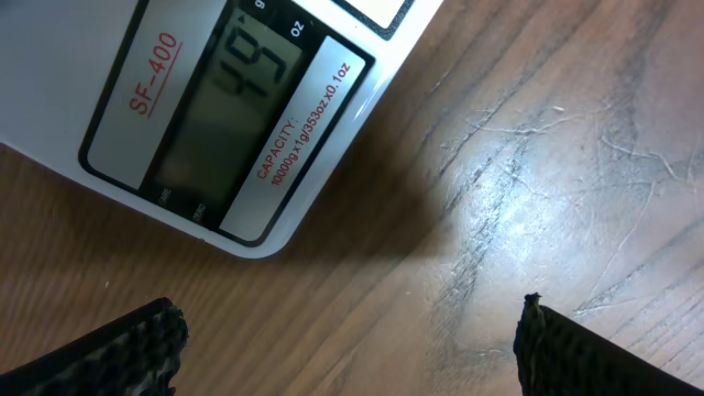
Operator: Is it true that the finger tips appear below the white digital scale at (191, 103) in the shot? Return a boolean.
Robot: True.
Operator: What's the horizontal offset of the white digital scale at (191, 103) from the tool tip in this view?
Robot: Close to 4.3 cm to the left.
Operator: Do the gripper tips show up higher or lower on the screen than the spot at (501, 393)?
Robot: In the camera image, the gripper tips appear higher than the spot at (501, 393).
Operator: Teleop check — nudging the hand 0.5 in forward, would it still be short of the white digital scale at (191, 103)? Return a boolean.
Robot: true
